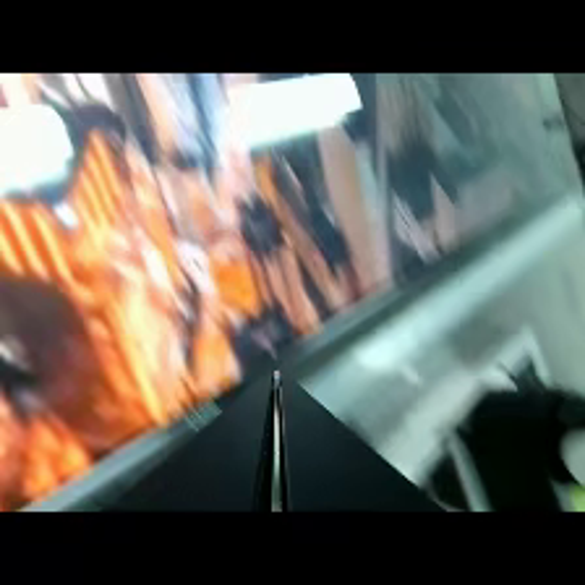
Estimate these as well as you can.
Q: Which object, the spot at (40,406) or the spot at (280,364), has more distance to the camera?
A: The spot at (280,364)
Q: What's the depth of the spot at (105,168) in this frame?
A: ~38.6cm
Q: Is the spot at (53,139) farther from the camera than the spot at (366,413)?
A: No
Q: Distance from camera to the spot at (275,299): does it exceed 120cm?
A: No
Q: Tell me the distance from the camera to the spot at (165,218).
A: ~41.4cm
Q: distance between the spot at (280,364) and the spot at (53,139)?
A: ~22.3cm
